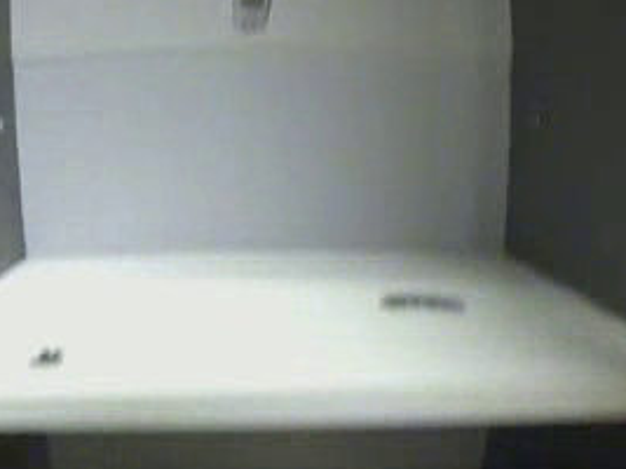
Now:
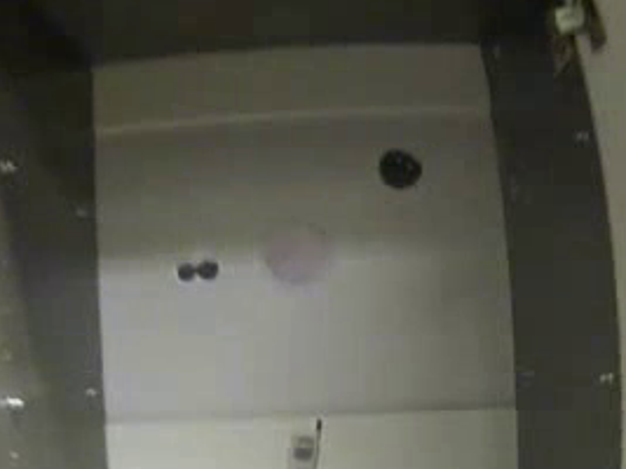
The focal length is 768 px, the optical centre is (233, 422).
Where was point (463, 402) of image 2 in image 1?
out of view
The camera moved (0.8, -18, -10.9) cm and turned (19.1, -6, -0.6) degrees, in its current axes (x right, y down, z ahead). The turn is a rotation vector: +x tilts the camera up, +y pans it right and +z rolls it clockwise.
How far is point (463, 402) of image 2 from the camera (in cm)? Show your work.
In image 1: out of view, so can't triangulate
Depth ≈ 61.9 cm
